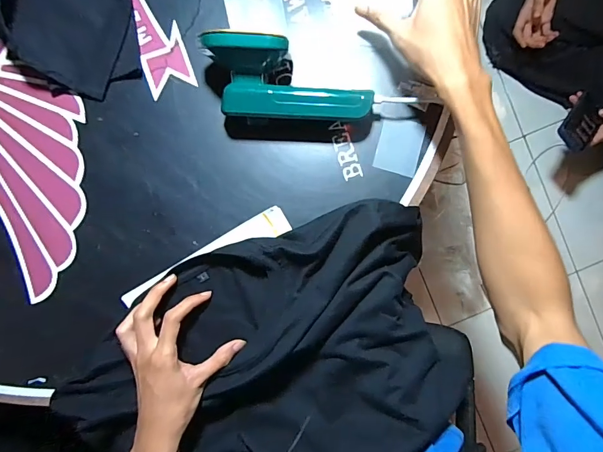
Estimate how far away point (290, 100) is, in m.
0.368
